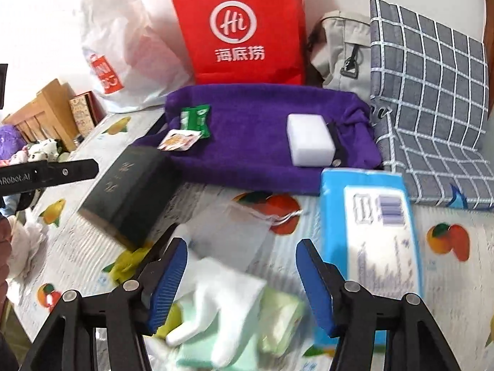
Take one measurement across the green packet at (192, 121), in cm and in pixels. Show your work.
True size ≈ 4.8 cm
Endpoints: (179, 122), (207, 121)
Size in pixels = √((207 − 179)² + (122 − 121)²) = 28 px
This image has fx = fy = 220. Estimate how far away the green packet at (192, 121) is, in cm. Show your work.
Depth = focal length × true size / size in pixels = 220 × 4.8 / 28 = 37.7 cm
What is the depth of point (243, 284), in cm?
16.0
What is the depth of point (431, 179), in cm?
20.3
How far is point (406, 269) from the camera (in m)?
0.126
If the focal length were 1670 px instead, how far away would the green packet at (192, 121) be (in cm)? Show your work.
Depth = focal length × true size / size in pixels = 1670 × 4.8 / 28 = 286.3 cm
